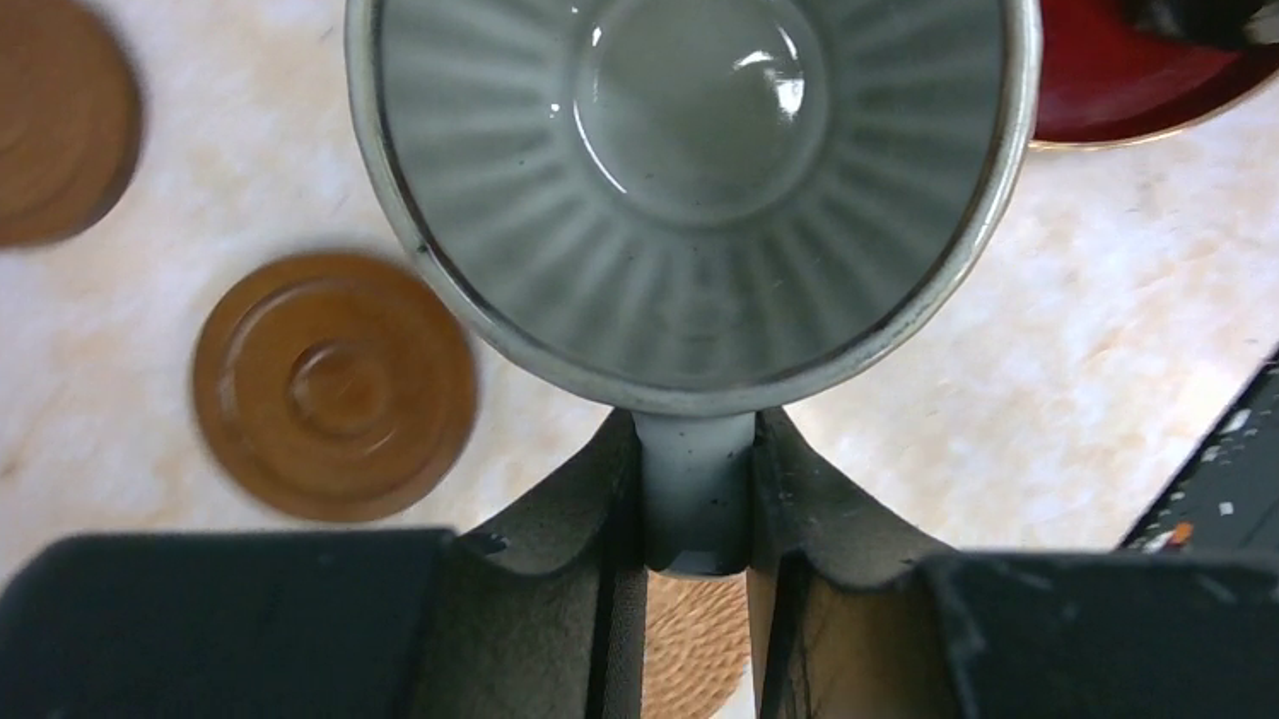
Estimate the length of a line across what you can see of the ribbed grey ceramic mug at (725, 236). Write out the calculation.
True span ≈ 8.4 cm
Opposite edges: (400, 236), (987, 236)
Span in the image = 987 - 400 = 587 px
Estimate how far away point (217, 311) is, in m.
0.28
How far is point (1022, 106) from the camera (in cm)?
10.4
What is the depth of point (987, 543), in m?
0.32
